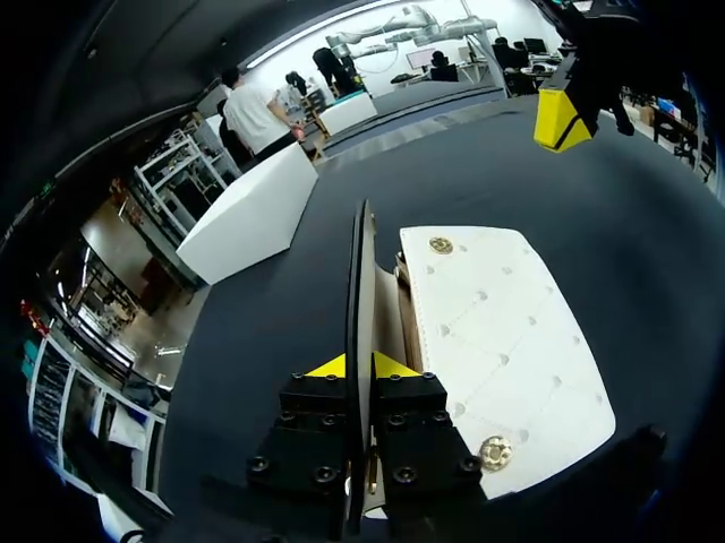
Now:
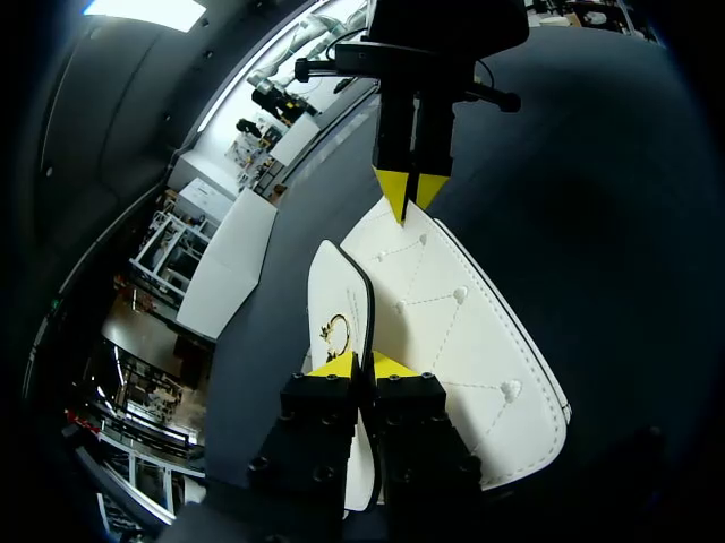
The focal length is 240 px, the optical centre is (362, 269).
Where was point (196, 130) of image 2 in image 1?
[246, 65]
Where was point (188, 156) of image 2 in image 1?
[227, 87]
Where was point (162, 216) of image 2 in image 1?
[181, 136]
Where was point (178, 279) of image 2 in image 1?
[174, 203]
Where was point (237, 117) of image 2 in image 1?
[290, 67]
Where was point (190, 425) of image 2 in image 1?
[133, 348]
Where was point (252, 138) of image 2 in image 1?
[295, 93]
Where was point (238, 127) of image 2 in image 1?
[287, 78]
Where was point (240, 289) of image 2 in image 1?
[265, 245]
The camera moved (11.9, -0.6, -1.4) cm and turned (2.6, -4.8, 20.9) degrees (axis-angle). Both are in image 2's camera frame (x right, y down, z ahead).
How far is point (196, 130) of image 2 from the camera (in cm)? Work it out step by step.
In image 1: (246, 65)
Lens distortion: too large to triangulate
Estimated depth ≈ 393.3 cm
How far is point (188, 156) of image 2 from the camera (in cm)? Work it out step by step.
In image 1: (227, 87)
Lens distortion: too large to triangulate
Estimated depth ≈ 419.1 cm
